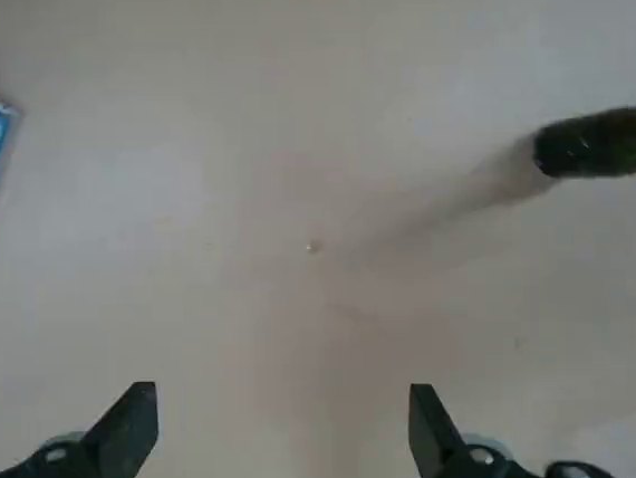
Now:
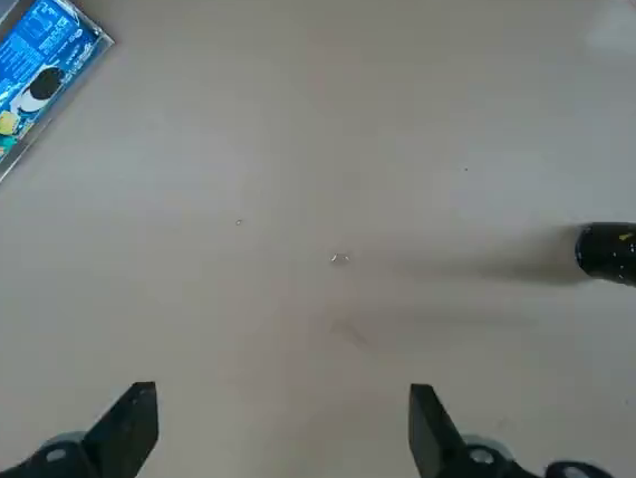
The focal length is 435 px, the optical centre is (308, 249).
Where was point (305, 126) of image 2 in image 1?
[236, 130]
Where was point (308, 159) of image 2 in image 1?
[250, 161]
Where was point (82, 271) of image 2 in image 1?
[74, 343]
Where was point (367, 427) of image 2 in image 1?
[395, 391]
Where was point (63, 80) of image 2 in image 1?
out of view
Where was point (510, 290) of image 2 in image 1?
[486, 219]
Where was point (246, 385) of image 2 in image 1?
[268, 394]
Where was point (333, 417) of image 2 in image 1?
[359, 393]
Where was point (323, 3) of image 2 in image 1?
[210, 3]
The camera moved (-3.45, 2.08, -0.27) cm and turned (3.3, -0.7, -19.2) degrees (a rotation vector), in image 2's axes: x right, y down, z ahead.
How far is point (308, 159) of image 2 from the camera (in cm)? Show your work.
Match in image 1: (250, 161)
Lens distortion: small
With the camera's turn undone = (250, 161) rotated by (-3.3, 0.7, 19.2) degrees = (284, 173)
Parallax in x = 284 − 308 = -24 px
Pixels from centre = 284 − 308 = -24 px
Depth = (focal length × move right − pixels from centre × move ahead) ÷ parallax = (435 × (-3.45) − (-24) × (-0.27)) ÷ (-24) = (-1500.75 − 6.48) ÷ (-24) = -1507.23 ÷ (-24) = 62.8 cm
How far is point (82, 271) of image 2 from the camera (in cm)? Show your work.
Match in image 1: (74, 343)
Lens distortion: small
With the camera's turn undone = (74, 343) rotated by (-3.3, 0.7, 19.2) degrees = (57, 286)
Parallax in x = 57 − 82 = -25 px
Pixels from centre = 57 − 308 = -251 px
Depth = (focal length × move right − pixels from centre × move ahead) ÷ parallax = (435 × (-3.45) − (-251) × (-0.27)) ÷ (-25) = (-1500.75 − 67.77) ÷ (-25) = -1568.52 ÷ (-25) = 62.7 cm
